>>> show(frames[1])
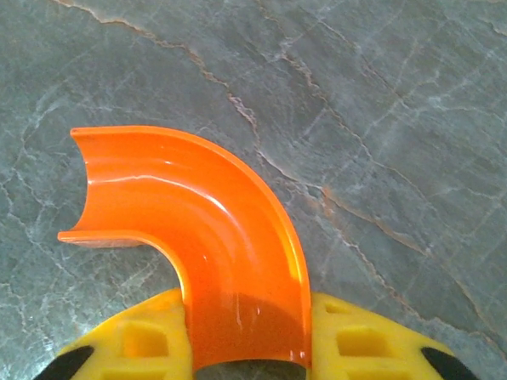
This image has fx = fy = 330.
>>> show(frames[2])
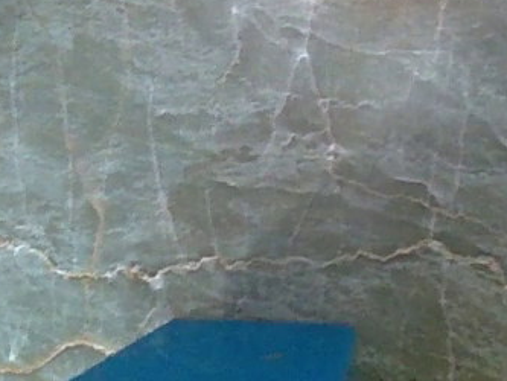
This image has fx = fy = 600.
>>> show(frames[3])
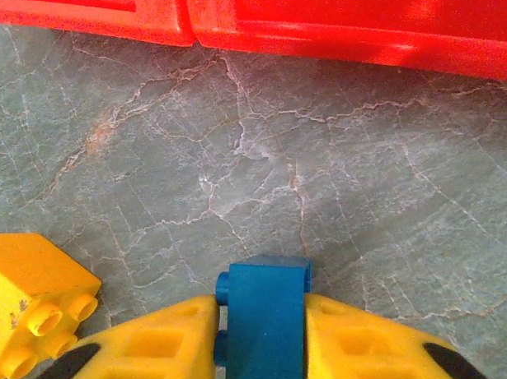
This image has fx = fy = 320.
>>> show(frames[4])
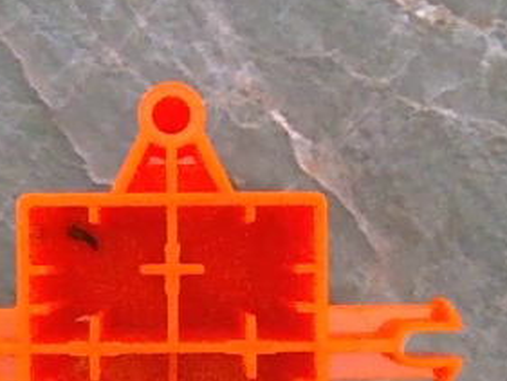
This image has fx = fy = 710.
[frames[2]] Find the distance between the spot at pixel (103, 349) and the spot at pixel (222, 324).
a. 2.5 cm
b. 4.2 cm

a

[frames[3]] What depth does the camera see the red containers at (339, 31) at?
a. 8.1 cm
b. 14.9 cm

a

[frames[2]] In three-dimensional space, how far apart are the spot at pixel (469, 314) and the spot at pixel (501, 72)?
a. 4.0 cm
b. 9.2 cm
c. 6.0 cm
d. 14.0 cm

a

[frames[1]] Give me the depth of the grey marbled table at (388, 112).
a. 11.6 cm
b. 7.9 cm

a

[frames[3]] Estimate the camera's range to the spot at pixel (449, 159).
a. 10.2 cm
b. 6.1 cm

a

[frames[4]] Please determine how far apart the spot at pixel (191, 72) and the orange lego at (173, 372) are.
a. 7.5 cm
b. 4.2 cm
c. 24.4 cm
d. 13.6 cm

b

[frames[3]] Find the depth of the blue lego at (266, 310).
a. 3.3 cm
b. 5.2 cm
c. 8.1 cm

c

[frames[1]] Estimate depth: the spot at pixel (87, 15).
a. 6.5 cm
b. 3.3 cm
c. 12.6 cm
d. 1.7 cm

c

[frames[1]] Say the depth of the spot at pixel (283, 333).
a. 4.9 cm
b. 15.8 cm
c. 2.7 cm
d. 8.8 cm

d

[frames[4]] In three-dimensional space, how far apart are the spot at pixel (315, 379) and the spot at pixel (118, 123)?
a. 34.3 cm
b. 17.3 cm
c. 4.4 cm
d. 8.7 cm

c

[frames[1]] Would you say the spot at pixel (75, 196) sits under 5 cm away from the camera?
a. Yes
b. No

b

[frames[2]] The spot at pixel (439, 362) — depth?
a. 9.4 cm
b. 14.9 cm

a

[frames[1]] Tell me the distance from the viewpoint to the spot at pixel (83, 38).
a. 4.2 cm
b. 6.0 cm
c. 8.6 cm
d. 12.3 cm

d

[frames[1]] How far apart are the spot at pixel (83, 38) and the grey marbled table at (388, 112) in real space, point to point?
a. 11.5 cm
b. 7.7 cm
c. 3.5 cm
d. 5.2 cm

a

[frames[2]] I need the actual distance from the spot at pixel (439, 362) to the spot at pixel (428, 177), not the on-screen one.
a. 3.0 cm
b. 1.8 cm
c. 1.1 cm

a

